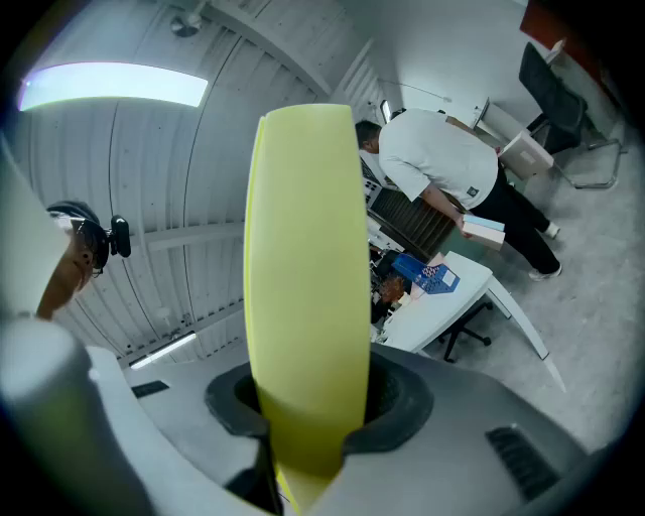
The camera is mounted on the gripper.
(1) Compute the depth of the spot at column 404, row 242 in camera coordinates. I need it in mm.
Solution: Somewhere near 3040 millimetres.
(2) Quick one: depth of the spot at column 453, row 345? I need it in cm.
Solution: I'd estimate 100.8 centimetres.
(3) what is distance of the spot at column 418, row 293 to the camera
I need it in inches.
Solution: The spot at column 418, row 293 sits about 35.9 inches away.
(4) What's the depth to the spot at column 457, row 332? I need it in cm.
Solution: Close to 102.2 centimetres.
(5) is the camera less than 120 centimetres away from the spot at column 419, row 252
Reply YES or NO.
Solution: NO
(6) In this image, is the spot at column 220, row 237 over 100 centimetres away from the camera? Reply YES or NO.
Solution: YES
